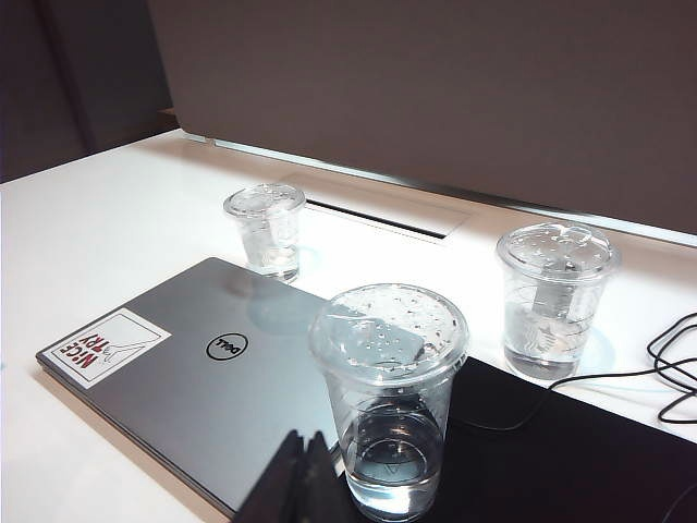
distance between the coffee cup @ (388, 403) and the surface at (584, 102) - 517 mm
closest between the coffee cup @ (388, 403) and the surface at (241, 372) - the coffee cup @ (388, 403)
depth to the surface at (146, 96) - 3590 mm
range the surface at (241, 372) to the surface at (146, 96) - 3662 mm
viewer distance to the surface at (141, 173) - 1002 mm
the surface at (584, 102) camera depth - 620 mm
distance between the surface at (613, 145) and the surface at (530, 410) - 379 mm
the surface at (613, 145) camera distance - 620 mm
